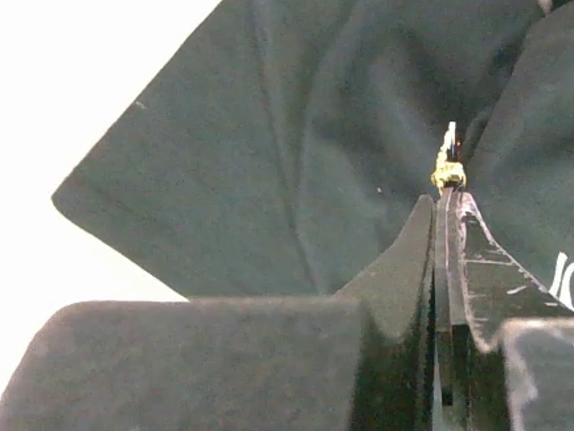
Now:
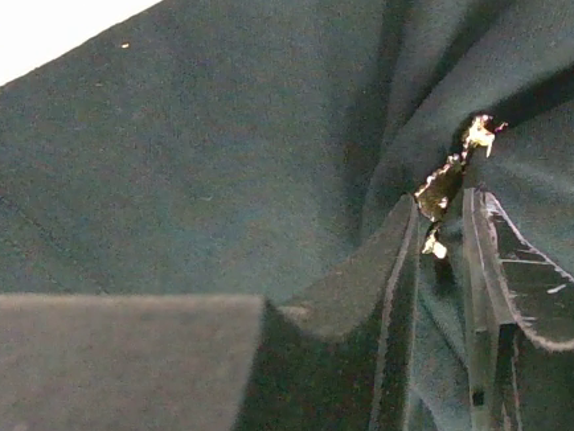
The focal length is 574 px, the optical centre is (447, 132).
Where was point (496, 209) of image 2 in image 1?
moved
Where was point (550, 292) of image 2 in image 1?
on the gripper
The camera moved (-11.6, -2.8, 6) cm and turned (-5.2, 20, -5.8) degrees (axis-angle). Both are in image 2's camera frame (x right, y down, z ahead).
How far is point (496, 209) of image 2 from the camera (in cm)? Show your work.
In image 1: it moved, so can't triangulate
Depth by eye ≈ 13.7 cm
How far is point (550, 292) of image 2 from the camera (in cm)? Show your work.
In image 1: it moves with the camera, so can't triangulate
Depth by eye ≈ 8.5 cm
